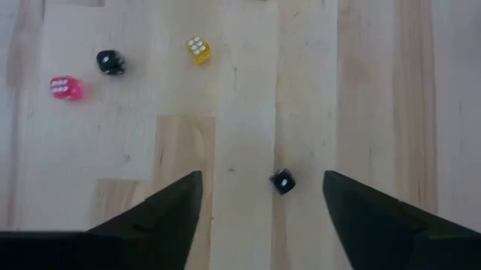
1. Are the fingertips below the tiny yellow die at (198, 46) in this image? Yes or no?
yes
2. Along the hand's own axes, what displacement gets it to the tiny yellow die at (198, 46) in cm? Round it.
4 centimetres left, 6 centimetres up, 9 centimetres forward
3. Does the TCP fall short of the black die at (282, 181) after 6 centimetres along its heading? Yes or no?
no
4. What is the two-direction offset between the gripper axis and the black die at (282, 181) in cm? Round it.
2 centimetres right, 3 centimetres down
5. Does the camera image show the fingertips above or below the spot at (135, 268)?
above
